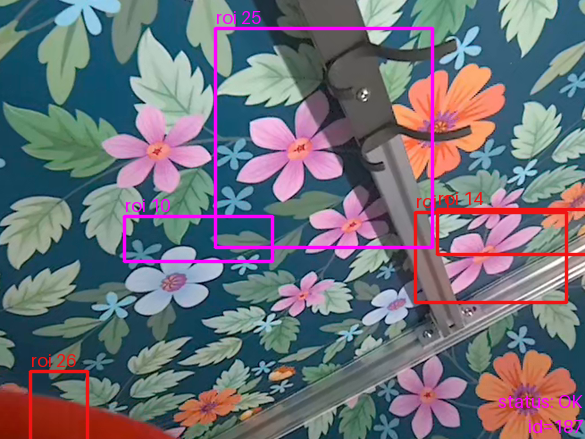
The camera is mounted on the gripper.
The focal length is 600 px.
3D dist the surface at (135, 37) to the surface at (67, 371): 338 mm.
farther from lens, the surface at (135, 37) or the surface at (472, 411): The surface at (472, 411).
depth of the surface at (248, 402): 775 mm.
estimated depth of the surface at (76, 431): 109 mm.
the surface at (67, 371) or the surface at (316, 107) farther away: The surface at (67, 371).
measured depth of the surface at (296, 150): 482 mm.
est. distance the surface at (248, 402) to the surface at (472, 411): 291 mm.
